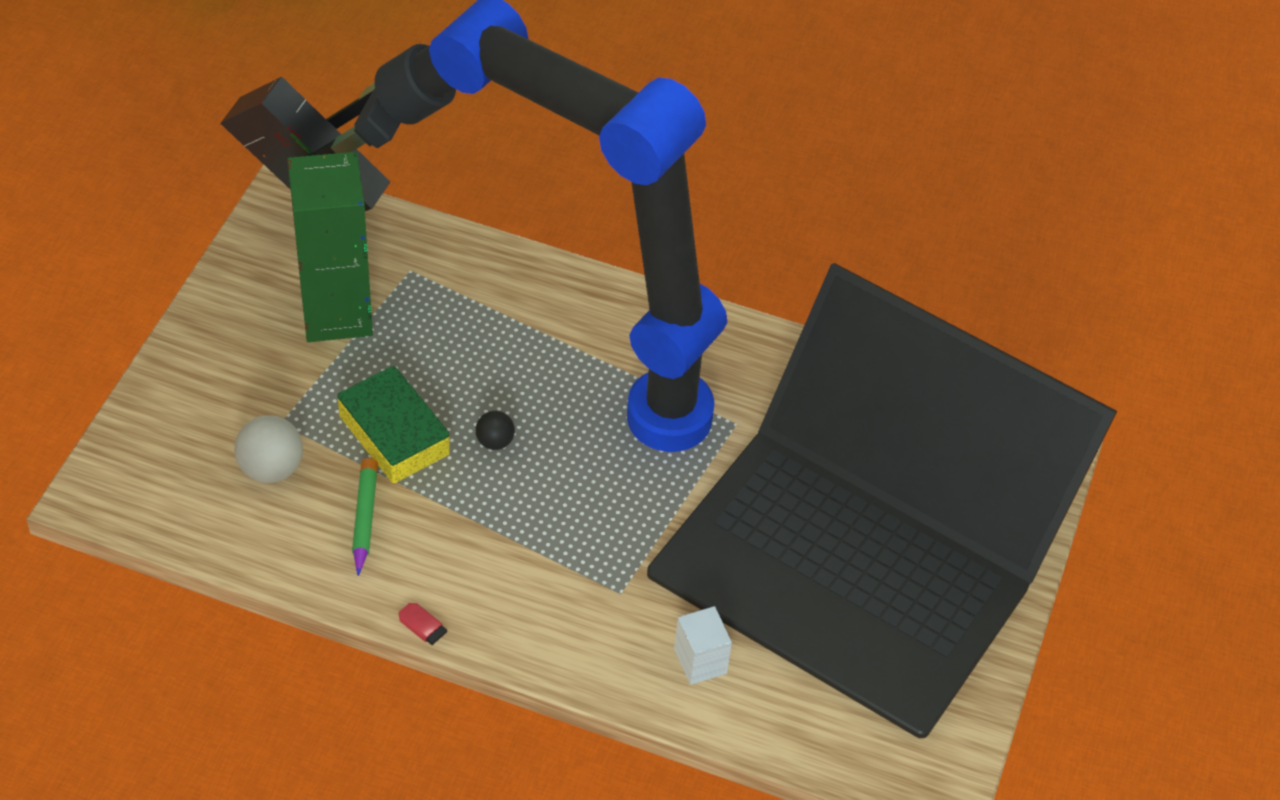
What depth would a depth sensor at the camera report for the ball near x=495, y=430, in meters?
2.25
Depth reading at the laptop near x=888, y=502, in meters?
2.24
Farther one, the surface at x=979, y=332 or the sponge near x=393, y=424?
surface at x=979, y=332
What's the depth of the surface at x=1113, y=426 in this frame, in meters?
3.22
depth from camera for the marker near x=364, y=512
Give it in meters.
2.20
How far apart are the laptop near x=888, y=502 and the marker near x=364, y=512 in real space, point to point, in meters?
0.52
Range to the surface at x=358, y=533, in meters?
2.18
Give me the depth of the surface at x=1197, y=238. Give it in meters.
3.45
